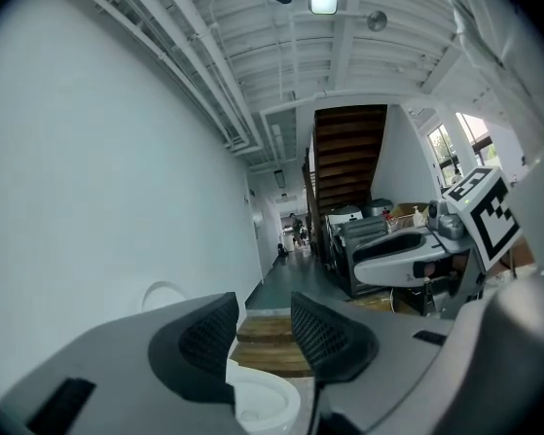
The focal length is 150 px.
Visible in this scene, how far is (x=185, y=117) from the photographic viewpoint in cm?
115.4

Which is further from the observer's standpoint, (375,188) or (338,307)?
(375,188)

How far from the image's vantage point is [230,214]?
1.83 metres

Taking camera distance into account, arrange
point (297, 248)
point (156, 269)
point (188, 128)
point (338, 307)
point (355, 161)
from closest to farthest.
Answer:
point (338, 307), point (156, 269), point (188, 128), point (355, 161), point (297, 248)

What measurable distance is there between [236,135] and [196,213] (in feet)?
5.13

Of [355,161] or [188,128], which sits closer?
[188,128]

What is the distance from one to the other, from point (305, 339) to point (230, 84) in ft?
5.70

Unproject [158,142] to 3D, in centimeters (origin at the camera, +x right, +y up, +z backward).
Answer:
(-79.3, 53.5, -80.3)

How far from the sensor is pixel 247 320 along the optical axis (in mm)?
1544

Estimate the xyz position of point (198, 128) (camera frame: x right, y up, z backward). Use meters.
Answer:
(-0.804, 0.986, -1.369)

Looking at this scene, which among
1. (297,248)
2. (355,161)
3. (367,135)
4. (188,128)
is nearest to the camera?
(188,128)

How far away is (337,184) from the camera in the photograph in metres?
2.97

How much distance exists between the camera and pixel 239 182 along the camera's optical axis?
251.6 cm

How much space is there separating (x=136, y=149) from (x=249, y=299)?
202.7cm

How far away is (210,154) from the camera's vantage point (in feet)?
5.24

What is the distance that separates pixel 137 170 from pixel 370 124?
322.2 centimetres

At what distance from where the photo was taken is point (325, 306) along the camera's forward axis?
7.0 centimetres

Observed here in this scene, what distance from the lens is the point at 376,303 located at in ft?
4.12

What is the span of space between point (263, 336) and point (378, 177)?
3509mm

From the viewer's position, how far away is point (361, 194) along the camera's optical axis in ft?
10.92

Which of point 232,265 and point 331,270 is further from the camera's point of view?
point 331,270

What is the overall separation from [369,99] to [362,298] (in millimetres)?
2619

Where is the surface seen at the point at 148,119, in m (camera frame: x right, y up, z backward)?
(-0.837, 0.686, -0.706)
